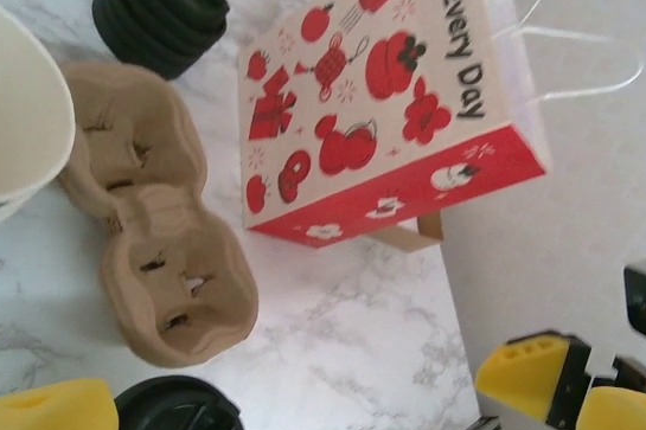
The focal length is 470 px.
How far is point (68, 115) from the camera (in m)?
0.18
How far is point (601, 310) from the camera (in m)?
0.71
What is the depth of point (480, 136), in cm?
32.3
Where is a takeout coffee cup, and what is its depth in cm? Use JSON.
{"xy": [19, 107], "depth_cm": 18.0}
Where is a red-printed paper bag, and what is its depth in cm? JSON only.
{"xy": [390, 110], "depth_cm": 36.7}
